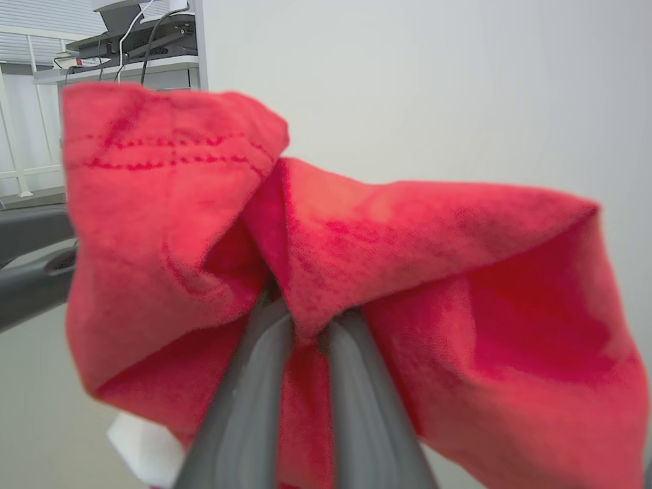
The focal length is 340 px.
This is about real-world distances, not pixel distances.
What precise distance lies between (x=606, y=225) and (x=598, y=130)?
134mm

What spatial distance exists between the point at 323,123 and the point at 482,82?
280 mm

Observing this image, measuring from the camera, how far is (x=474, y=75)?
50.5 centimetres

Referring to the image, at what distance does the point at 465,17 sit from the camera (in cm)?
48.7

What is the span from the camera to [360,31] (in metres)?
0.563

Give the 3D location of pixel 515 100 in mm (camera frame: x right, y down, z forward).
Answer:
(276, -211, 491)

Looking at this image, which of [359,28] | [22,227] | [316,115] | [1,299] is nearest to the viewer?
[1,299]

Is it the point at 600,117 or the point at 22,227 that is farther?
the point at 600,117

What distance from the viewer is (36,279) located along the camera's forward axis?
0.320 feet

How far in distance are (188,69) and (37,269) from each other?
1.040 metres

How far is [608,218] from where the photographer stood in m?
0.479

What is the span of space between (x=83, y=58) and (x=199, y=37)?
748mm

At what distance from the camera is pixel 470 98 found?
0.517 meters

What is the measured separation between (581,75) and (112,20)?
127.9cm

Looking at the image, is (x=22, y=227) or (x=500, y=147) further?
(x=500, y=147)

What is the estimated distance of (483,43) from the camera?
488mm

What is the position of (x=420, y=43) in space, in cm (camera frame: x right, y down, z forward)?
(14.8, -31.9, 52.6)

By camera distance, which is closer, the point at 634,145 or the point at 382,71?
the point at 634,145

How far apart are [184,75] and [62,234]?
3.361 feet

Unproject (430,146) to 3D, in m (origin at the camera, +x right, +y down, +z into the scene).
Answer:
(0.175, -0.166, 0.567)

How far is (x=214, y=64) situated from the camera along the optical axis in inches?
28.66

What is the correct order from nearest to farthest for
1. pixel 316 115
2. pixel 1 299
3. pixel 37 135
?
1. pixel 1 299
2. pixel 316 115
3. pixel 37 135

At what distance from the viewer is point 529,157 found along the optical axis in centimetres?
50.4
